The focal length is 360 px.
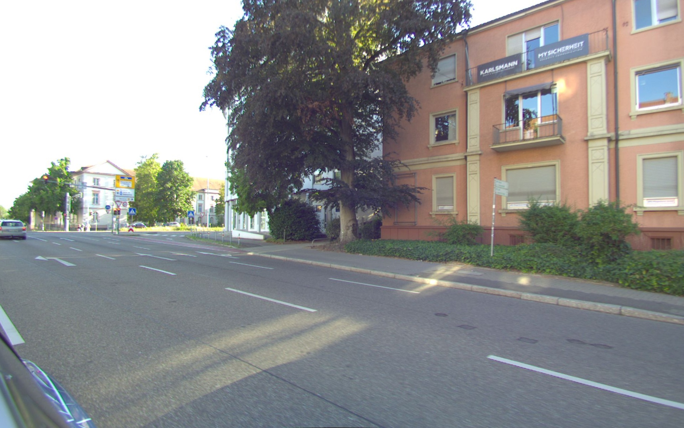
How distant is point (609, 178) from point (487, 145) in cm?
499

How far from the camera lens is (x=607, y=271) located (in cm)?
931

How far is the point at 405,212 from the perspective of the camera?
68.4 feet

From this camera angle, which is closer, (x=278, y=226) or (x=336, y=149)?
(x=336, y=149)

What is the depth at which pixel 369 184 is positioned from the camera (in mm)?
17729

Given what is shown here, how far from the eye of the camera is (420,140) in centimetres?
2035

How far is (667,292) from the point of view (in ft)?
26.9

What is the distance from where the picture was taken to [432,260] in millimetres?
13927

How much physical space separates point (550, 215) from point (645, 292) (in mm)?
4743

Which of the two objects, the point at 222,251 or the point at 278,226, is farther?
the point at 278,226

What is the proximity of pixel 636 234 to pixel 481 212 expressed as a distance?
7957 millimetres

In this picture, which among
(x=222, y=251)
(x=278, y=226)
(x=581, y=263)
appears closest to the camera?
(x=581, y=263)

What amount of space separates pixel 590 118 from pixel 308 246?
1620 centimetres

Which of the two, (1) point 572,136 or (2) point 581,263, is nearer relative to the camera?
(2) point 581,263

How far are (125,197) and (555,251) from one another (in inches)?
1799

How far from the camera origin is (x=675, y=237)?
43.3ft

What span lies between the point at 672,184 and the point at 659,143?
156 centimetres

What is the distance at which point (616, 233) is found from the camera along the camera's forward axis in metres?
9.48

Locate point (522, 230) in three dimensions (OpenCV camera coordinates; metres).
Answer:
(8.39, 0.77, 16.03)

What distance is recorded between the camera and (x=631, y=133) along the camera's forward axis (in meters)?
14.1

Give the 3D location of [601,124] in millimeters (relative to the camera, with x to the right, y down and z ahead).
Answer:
(10602, -3443, 14221)

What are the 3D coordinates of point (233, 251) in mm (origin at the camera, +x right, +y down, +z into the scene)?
(-6394, 2324, 22061)

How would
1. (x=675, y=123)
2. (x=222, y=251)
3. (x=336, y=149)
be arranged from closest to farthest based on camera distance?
(x=675, y=123), (x=336, y=149), (x=222, y=251)
